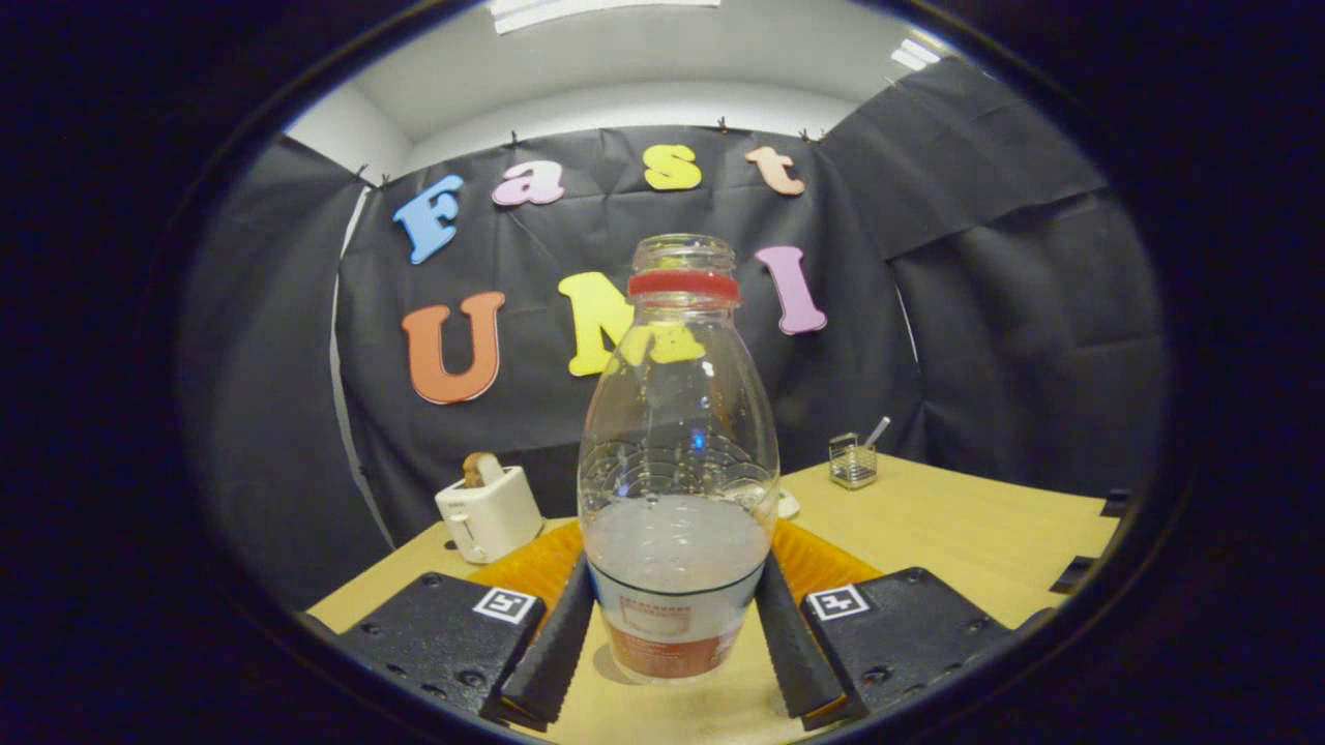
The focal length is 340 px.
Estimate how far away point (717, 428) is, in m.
0.084
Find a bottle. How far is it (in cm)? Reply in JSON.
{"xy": [678, 446], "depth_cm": 8.2}
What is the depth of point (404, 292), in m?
0.703
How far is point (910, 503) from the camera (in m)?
0.419
